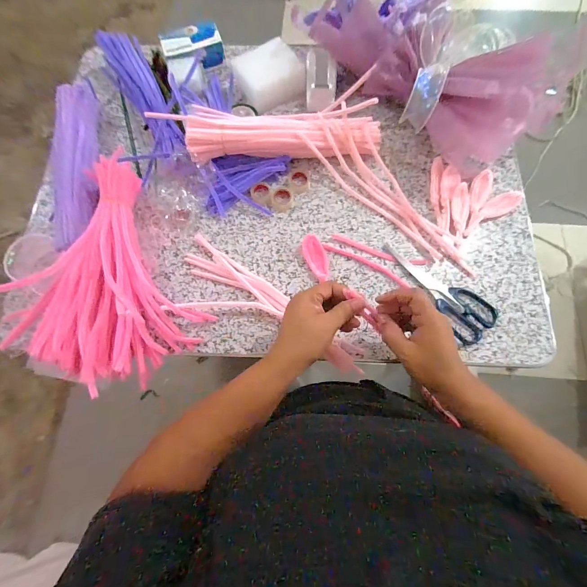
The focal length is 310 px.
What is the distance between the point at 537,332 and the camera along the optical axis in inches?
16.99

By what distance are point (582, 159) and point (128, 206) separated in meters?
2.060

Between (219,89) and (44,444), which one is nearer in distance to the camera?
(219,89)

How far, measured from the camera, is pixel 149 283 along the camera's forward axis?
443 millimetres

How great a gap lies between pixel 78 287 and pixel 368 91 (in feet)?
1.727

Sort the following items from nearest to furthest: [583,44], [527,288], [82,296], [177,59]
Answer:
1. [82,296]
2. [527,288]
3. [177,59]
4. [583,44]

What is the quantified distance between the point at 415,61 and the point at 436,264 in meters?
0.312

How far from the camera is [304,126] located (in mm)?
471

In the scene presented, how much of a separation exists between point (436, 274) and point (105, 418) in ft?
4.195

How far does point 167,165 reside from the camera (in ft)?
1.654

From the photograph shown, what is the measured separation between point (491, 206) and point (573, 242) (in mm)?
1045

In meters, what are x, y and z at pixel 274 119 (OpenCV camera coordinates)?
(-0.029, -0.268, 0.472)

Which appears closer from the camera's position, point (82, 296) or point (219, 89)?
point (82, 296)

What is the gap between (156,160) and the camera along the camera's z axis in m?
0.505

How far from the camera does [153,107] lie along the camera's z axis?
50.1 cm

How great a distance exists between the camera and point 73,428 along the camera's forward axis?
112.3 centimetres

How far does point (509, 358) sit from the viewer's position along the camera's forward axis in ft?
1.385

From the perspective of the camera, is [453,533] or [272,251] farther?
[272,251]

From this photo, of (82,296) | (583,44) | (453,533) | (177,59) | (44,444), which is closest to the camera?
(453,533)

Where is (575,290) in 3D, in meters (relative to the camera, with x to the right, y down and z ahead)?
(1.016, -0.012, 1.105)

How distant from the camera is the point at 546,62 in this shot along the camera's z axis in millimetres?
1527

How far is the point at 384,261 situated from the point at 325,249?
0.303 ft

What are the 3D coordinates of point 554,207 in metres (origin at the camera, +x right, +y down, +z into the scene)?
(1.077, -0.355, 1.262)
